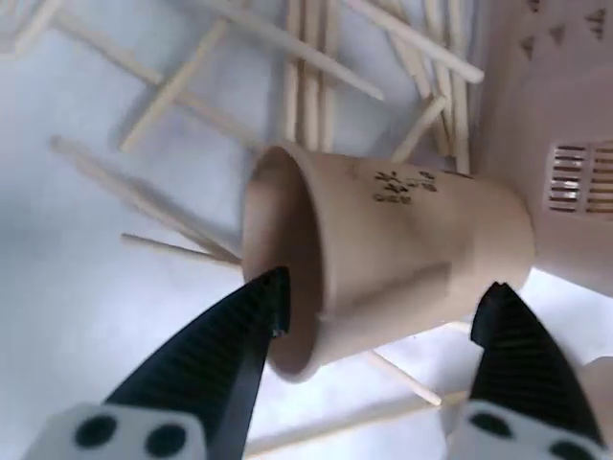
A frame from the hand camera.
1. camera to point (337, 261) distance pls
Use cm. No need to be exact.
Roughly 11 cm.
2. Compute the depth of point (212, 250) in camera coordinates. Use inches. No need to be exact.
Roughly 7 in.
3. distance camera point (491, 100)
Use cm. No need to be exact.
Roughly 18 cm.
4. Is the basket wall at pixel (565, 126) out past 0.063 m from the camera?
Yes.
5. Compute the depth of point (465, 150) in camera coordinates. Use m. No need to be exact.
Roughly 0.19 m.
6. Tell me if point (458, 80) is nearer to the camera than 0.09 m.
No.
